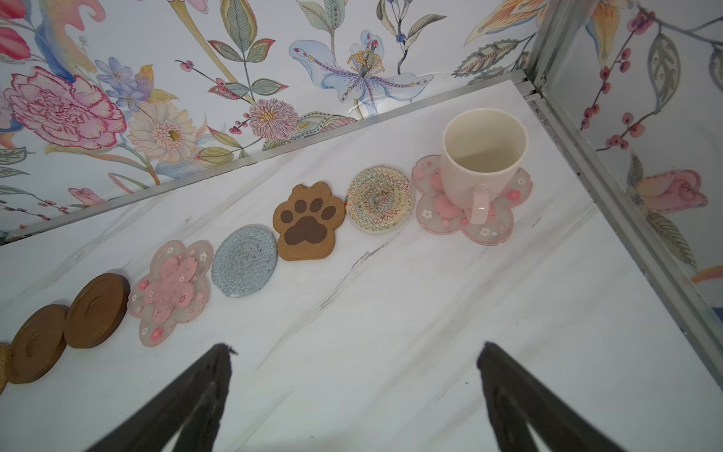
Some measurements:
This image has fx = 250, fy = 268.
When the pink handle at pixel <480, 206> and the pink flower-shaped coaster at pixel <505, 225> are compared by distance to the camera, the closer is the pink handle.
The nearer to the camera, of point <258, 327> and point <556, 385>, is point <556, 385>.
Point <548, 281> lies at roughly 28.4 cm from the camera.
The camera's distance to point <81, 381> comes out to 37.3 cm.
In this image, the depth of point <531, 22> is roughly 38.6 cm.
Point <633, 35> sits 29.3 cm from the camera.
